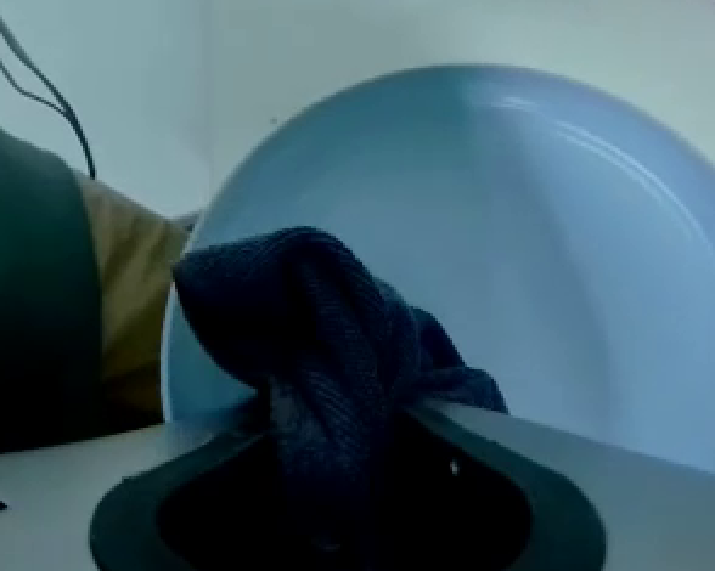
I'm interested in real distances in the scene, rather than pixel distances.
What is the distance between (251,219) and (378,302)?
0.255 feet

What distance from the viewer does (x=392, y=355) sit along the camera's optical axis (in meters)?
0.105

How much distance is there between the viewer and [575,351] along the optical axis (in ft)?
0.460

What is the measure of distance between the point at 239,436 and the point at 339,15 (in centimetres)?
30.6

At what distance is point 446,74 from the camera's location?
0.554ft

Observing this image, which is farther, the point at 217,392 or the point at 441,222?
the point at 441,222

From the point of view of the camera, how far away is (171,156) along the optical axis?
62.6cm

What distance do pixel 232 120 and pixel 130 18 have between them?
416mm

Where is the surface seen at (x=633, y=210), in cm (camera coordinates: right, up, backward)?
(13.4, 3.2, -15.2)

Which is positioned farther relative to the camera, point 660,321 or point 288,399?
point 660,321

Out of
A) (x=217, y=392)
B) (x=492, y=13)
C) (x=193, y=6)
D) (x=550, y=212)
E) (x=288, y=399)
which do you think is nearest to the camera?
(x=288, y=399)

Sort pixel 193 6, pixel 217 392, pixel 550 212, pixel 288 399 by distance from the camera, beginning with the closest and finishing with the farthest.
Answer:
pixel 288 399, pixel 217 392, pixel 550 212, pixel 193 6

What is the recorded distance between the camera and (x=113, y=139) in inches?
21.93

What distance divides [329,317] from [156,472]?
5.4 cm

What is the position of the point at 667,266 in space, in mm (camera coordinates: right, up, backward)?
(141, 3, -140)

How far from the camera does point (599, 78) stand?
0.200 m

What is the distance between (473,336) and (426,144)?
0.320ft

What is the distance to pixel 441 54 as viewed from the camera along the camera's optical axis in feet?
0.713

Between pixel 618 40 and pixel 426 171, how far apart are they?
232 millimetres

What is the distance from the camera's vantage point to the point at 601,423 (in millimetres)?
129

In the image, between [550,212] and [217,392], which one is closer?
[217,392]

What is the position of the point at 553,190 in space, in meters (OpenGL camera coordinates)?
(0.097, 0.044, -0.164)

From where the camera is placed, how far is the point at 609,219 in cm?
15.5
